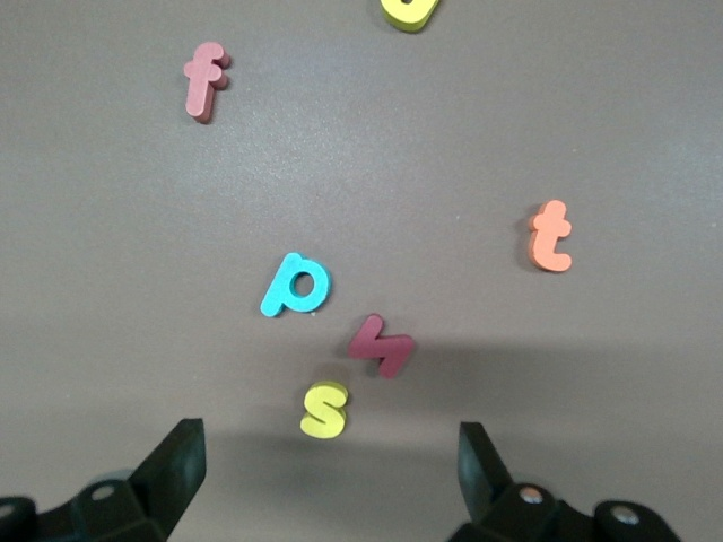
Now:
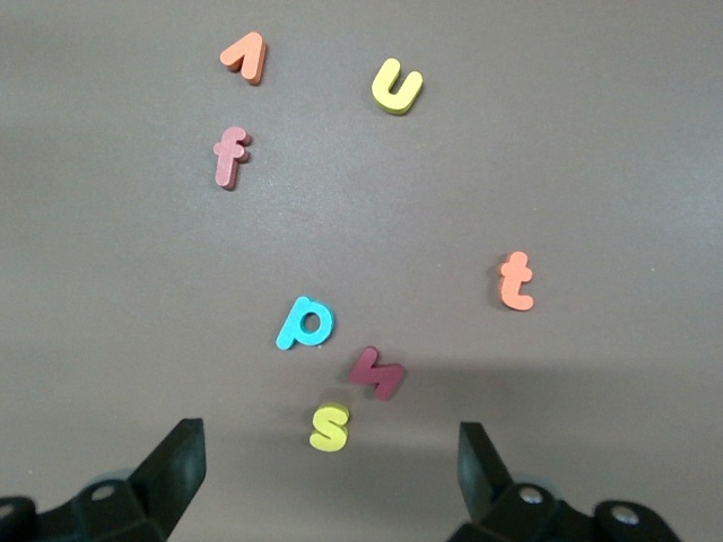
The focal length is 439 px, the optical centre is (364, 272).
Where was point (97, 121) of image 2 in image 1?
[38, 34]
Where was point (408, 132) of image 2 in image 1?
[423, 54]
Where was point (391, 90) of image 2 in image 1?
[403, 1]
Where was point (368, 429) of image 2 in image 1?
[370, 412]
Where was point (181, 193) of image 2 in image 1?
[145, 126]
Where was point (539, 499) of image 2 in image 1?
on the gripper
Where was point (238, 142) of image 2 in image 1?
[215, 62]
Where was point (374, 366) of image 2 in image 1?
[378, 337]
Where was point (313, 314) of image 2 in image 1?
[306, 274]
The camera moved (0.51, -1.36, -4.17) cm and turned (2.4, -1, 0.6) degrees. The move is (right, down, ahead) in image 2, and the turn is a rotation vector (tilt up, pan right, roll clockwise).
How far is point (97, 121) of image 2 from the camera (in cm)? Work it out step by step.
Match in image 1: (38, 34)
Lens distortion: small
Without the rotation = (38, 34) rotated by (-2.4, 1, -0.6) degrees = (54, 63)
Shift in y = 63 - 121 = -58 px
Pixels from centre = 63 - 272 = -209 px
Depth = (focal length * move down - pixels from centre * move ahead) / shift = (439 * (-1.36) - (-209) * (-4.17)) / (-58) = (-597.04 - 871.53) / (-58) = -1468.57 / (-58) = 25.3 cm
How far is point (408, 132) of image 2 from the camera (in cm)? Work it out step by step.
Match in image 1: (423, 54)
Lens distortion: small
Without the rotation = (423, 54) rotated by (-2.4, 1, -0.6) degrees = (427, 75)
Shift in y = 75 - 132 = -57 px
Pixels from centre = 75 - 272 = -197 px
Depth = (focal length * move down - pixels from centre * move ahead) / shift = (439 * (-1.36) - (-197) * (-4.17)) / (-57) = (-597.04 - 821.49) / (-57) = -1418.53 / (-57) = 24.9 cm
